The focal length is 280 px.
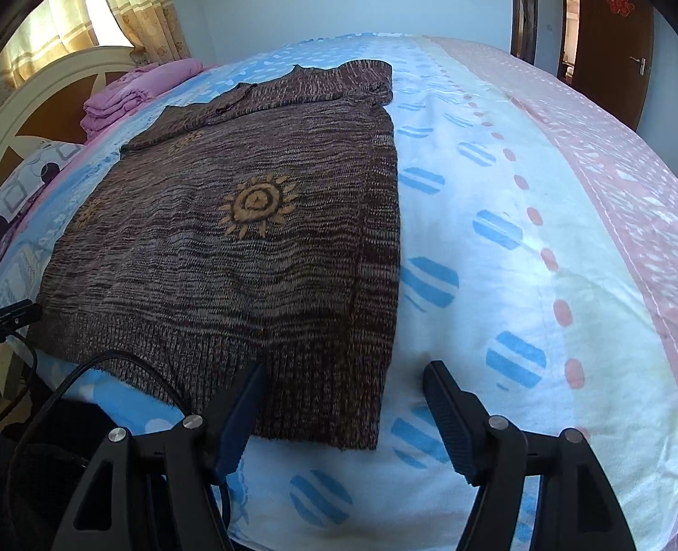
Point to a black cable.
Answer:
(144, 364)

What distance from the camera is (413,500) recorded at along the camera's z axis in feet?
0.248

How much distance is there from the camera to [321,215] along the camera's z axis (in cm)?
15.3

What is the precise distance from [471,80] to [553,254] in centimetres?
37.8

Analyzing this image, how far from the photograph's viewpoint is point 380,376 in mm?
106

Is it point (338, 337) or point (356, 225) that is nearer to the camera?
point (338, 337)

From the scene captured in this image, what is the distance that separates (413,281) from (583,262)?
10.6 centimetres

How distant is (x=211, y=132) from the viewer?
11.16 inches

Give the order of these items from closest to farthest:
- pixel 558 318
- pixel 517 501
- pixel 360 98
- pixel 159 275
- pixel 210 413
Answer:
pixel 517 501 → pixel 210 413 → pixel 558 318 → pixel 159 275 → pixel 360 98

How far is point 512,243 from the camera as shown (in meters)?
0.134

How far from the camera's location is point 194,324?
0.130 meters

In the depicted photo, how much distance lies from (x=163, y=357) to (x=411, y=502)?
0.134 meters

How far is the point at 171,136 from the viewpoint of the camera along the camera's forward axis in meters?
0.323

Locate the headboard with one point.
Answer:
(57, 82)

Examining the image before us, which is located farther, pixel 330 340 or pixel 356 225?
pixel 356 225

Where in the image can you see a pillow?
(21, 196)

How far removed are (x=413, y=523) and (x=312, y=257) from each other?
0.127 m

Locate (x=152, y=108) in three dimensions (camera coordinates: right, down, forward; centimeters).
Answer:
(-57.6, -52.8, 61.0)

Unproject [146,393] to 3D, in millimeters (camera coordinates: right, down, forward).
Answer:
(-102, 60, 112)

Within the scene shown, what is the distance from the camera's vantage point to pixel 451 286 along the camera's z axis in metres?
0.125
